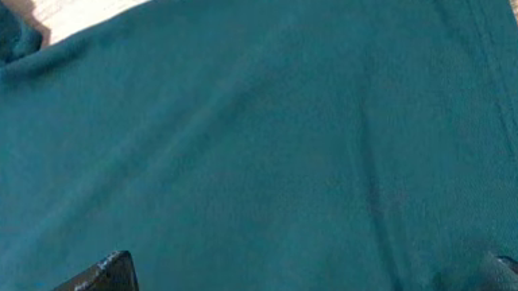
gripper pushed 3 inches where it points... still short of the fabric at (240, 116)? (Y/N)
Y
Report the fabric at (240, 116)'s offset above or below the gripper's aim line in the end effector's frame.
Move 1.7 inches down.
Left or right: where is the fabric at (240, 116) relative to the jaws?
I'm going with left.
